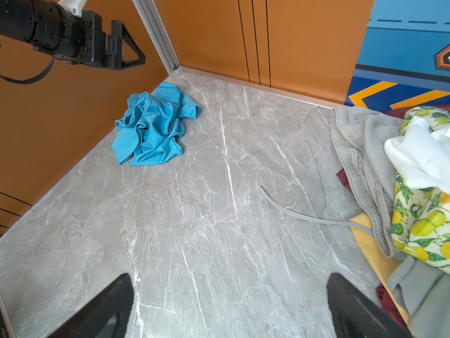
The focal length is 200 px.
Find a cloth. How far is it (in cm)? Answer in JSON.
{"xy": [149, 126], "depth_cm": 47.3}
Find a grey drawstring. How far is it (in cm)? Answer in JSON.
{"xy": [275, 204], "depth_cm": 36.7}
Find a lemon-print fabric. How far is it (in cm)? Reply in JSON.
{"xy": [439, 231], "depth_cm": 23.0}
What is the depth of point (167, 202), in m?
0.430
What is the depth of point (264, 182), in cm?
40.1
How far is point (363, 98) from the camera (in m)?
0.447
